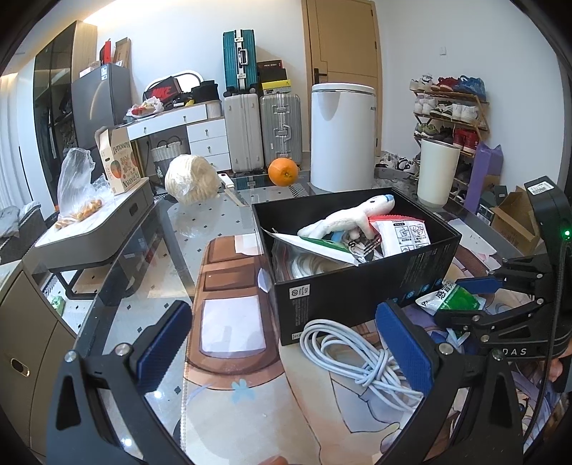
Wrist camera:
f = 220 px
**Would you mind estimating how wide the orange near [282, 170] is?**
The orange near [282, 170] measures 62mm across.

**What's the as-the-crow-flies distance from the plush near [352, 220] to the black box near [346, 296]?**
The plush near [352, 220] and the black box near [346, 296] are 89mm apart.

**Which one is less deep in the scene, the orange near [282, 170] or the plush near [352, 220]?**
Comparing the orange near [282, 170] with the plush near [352, 220], the nearer to the camera is the plush.

